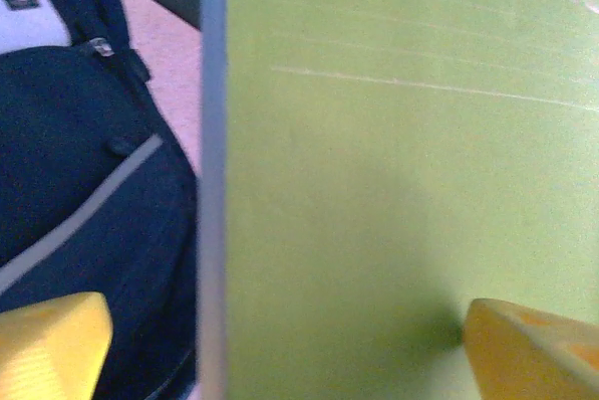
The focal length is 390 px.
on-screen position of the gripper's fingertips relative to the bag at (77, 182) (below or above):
below
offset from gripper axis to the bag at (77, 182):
left by 0.133m / down by 0.044m
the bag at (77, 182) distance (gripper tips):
0.204m
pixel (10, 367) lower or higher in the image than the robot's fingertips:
lower
